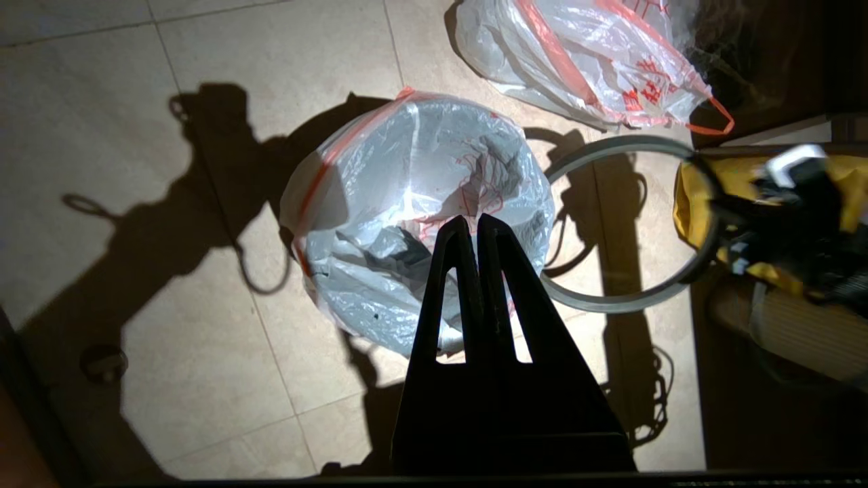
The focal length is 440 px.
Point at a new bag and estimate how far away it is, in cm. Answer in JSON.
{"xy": [407, 183], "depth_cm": 52.5}
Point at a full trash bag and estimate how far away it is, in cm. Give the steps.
Pixel: (583, 62)
Endpoints: (468, 65), (692, 65)
Size in the image = 692 - 468 = 224 px
Real size: about 30.4 cm
Distance = focal length * real size / size in the image = 440 * 30.4 / 224 = 59.7 cm
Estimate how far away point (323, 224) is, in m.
0.41
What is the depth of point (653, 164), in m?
0.80
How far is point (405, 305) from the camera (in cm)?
45.5
